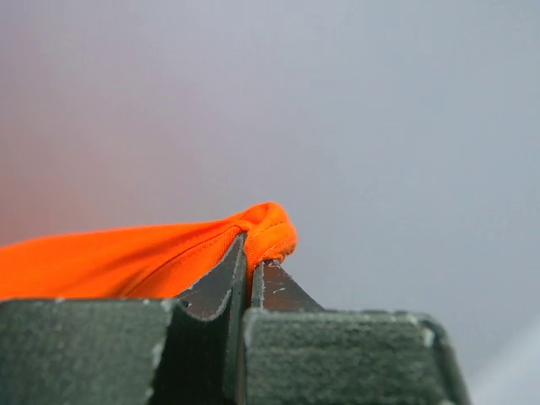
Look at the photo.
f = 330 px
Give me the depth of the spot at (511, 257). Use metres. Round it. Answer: 0.63 m
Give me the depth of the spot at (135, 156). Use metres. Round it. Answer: 0.44 m
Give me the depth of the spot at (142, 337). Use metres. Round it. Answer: 0.03 m
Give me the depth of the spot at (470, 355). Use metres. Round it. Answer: 0.75 m
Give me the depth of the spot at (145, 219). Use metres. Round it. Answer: 0.49 m
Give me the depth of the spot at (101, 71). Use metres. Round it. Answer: 0.40 m
